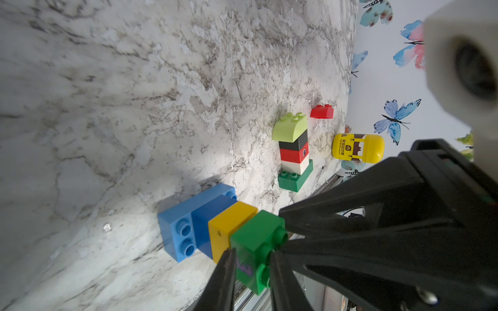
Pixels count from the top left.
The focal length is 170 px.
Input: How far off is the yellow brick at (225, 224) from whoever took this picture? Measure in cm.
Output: 10.9 centimetres
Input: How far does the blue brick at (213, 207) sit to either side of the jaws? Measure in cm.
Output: left by 2.8 centimetres
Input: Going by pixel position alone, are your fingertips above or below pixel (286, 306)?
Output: above
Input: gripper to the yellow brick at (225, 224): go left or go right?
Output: left
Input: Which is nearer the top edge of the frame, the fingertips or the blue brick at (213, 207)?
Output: the blue brick at (213, 207)
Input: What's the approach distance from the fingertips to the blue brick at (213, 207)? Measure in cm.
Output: 3.9 centimetres
